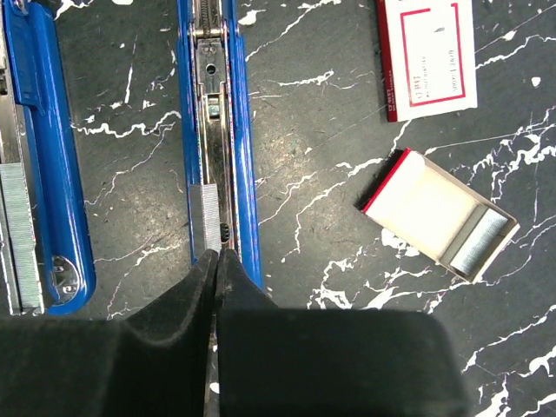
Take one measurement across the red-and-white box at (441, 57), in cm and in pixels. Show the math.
Physical span ≈ 4.1 cm
Endpoints: (383, 61), (474, 55)
Span in pixels = √((474 − 383)² + (61 − 55)²) = 91 px
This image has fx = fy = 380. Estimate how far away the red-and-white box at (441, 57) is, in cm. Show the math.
Depth = focal length × physical span / span in pixels = 380 × 4.1 / 91 = 17.1 cm
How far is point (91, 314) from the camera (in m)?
0.207
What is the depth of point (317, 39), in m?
0.182
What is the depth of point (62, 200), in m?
0.185
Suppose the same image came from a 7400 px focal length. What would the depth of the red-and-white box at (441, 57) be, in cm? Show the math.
Depth = focal length × physical span / span in pixels = 7400 × 4.1 / 91 = 333.4 cm
